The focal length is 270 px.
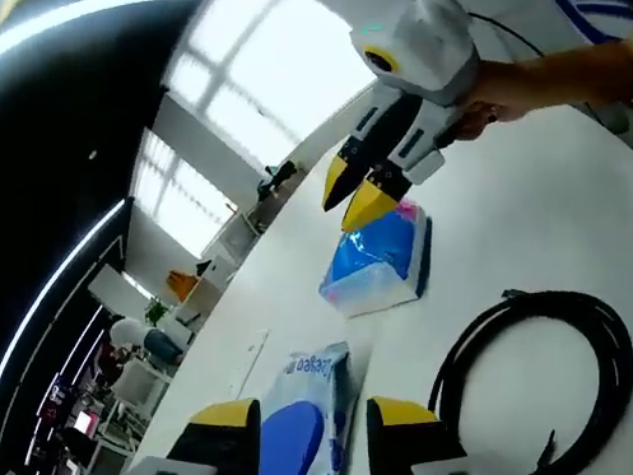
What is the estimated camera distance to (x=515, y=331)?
13.6 cm

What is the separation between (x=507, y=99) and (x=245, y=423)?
0.25 meters

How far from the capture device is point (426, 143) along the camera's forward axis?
0.17 metres

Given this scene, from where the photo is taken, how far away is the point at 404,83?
0.550 ft

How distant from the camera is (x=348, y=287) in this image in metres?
0.27

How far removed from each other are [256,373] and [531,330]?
0.37 metres

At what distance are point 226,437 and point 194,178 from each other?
157.99 inches

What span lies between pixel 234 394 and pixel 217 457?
14.66 inches

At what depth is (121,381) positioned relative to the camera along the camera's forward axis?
76.99 inches

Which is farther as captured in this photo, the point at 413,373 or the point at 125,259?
the point at 125,259

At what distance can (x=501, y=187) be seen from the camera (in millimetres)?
247

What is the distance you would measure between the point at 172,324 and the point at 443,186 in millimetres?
3804

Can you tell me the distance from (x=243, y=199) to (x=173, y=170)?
128.2 cm

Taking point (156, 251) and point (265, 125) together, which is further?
point (156, 251)

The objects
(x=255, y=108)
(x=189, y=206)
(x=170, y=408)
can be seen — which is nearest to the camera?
(x=170, y=408)

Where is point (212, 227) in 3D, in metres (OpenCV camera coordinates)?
(-1.689, -0.198, 4.158)

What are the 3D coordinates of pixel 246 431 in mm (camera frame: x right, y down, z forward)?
(-25, 65, 73)

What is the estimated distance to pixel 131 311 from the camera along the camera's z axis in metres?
4.39

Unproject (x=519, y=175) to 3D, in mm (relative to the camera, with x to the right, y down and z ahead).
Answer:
(224, -79, 234)

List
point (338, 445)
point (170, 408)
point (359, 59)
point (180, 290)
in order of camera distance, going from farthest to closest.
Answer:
point (180, 290), point (359, 59), point (170, 408), point (338, 445)

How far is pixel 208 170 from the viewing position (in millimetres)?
3345

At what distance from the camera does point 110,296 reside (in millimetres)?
4221

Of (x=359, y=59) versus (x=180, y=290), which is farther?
(x=180, y=290)
